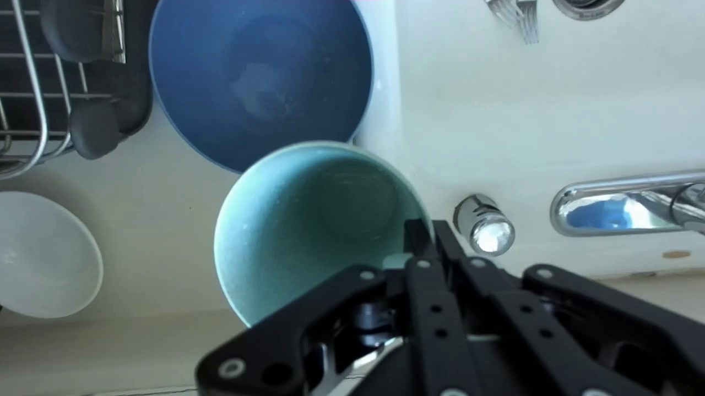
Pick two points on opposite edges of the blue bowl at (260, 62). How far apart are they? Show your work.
True size ≈ 16.6 cm
Opposite edges: (154, 86), (370, 86)
Size in the image = 370 - 154 = 216 px
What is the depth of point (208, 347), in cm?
40.7
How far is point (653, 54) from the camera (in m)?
0.540
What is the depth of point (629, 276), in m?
0.429
